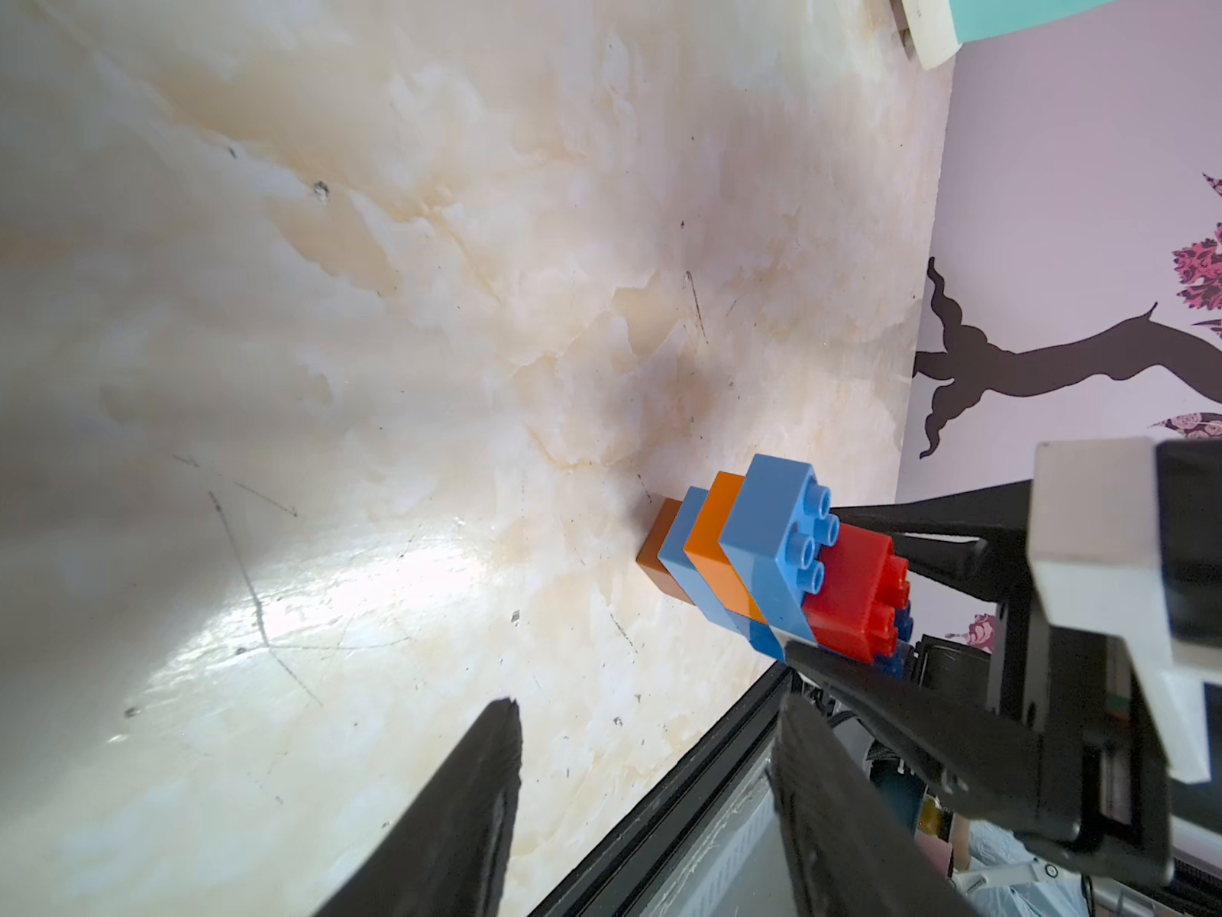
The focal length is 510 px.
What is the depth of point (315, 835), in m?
0.124
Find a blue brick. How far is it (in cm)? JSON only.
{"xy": [782, 526], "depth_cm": 14.5}
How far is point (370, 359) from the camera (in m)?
0.118
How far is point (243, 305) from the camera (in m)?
0.098
